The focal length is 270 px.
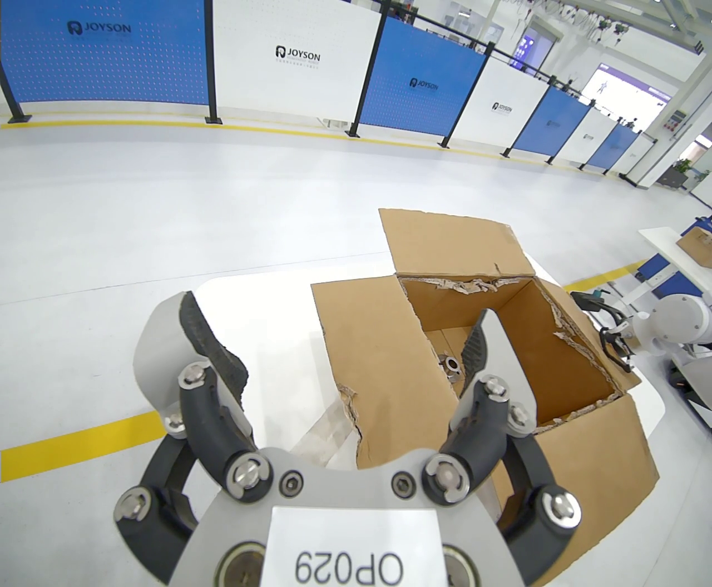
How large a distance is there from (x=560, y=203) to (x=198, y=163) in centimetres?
401.4

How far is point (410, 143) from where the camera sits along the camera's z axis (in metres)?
3.197

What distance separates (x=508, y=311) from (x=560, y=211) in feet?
11.557

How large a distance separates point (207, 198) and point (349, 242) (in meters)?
0.935

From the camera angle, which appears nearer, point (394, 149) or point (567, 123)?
point (394, 149)

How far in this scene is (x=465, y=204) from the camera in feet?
8.227

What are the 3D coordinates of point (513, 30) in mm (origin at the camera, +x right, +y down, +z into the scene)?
(2002, -3214, 2858)

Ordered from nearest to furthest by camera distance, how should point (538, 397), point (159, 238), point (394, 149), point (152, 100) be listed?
point (538, 397) → point (159, 238) → point (152, 100) → point (394, 149)

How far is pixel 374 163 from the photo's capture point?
2.567 meters

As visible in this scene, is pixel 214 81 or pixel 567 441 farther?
pixel 214 81

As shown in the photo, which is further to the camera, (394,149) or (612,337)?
(394,149)

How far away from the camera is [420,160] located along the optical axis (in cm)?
291.0

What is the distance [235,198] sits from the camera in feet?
5.586

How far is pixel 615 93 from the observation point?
382.8 centimetres

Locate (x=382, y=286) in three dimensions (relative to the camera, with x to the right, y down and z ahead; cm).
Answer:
(4.9, -1.7, 34.5)

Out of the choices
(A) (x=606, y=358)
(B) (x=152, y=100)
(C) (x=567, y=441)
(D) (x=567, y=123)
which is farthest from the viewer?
(D) (x=567, y=123)

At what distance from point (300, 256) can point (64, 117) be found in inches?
89.68

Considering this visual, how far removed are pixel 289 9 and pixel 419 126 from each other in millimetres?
1809

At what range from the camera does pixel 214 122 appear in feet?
7.588

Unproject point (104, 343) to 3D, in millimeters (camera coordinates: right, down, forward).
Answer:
(-925, 166, 973)

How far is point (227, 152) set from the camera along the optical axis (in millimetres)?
2044

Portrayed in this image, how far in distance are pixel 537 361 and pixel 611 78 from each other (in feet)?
20.262

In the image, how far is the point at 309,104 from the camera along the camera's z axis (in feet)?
8.351
